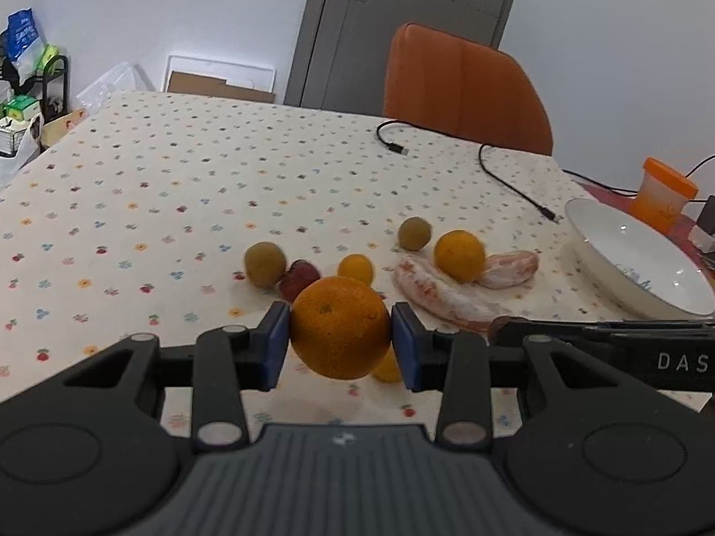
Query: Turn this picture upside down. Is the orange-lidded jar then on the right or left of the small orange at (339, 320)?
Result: Left.
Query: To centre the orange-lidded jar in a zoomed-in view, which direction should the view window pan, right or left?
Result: Right.
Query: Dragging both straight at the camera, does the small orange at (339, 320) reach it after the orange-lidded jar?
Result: No.
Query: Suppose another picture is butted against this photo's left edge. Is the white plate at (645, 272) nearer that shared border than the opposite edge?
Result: No.
